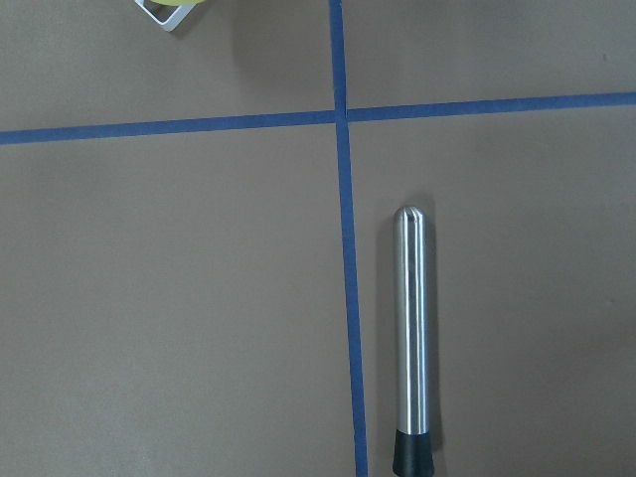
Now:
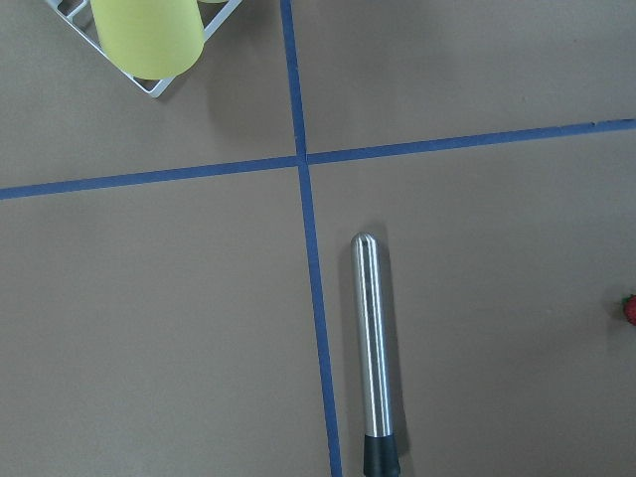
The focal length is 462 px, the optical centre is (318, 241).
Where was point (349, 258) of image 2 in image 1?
[389, 234]
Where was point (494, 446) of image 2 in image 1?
[536, 447]
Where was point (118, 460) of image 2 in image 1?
[120, 445]
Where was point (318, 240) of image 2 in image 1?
[355, 212]
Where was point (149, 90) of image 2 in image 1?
[162, 22]
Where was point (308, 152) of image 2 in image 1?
[348, 107]
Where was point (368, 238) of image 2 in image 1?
[415, 212]
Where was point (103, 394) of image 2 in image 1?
[104, 372]
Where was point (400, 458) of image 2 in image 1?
[433, 457]
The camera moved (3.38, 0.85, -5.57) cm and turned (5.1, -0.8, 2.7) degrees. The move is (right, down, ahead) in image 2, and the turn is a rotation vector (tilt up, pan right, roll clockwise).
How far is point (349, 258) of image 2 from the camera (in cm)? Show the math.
Same point in image 1: (389, 234)
Lens distortion: small
With the camera's turn undone = (389, 234) rotated by (-5.1, 0.8, -2.7) degrees = (396, 272)
Shift in x = 396 - 349 = 47 px
Pixels from centre = 396 - 318 = 78 px
Depth = (focal length * move right - pixels from centre * move ahead) / shift = (462 * 3.38 - 78 * (-5.57)) / 47 = (1561.56 - (-434.46)) / 47 = 1996.02 / 47 = 42.5 cm
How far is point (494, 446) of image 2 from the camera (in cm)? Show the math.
Same point in image 1: (536, 447)
Lens distortion: small
With the camera's turn undone = (536, 447) rotated by (-5.1, 0.8, -2.7) degrees = (565, 489)
Shift in x = 565 - 494 = 71 px
Pixels from centre = 565 - 318 = 247 px
Depth = (focal length * move right - pixels from centre * move ahead) / shift = (462 * 3.38 - 247 * (-5.57)) / 71 = (1561.56 - (-1375.79)) / 71 = 2937.35 / 71 = 41.4 cm
